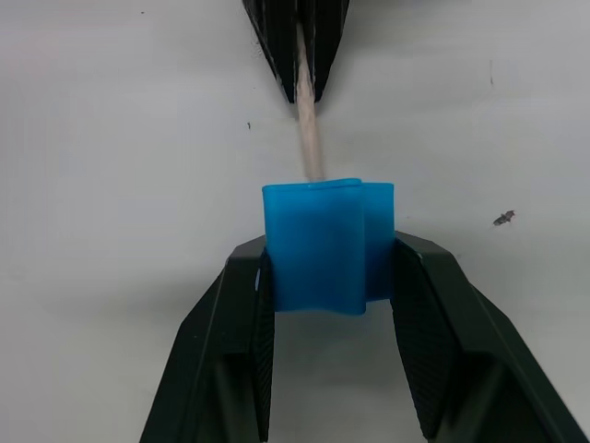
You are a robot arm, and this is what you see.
1. Which of these is closer to the viewer: point 457,309 or point 454,66?
Point 457,309.
2. What is the depth value of point 361,65?
Approx. 12.3 centimetres.
3. What distance separates point 273,108 from the camera?
Approx. 11.8 centimetres.
4. In this picture, how far from the camera is point 343,127?
Approx. 11.8 centimetres.
5. I'd like the distance from the camera to point 457,289.
Approx. 6.6 centimetres.
6. camera to point 243,261 distance pls
Approx. 7.6 centimetres.
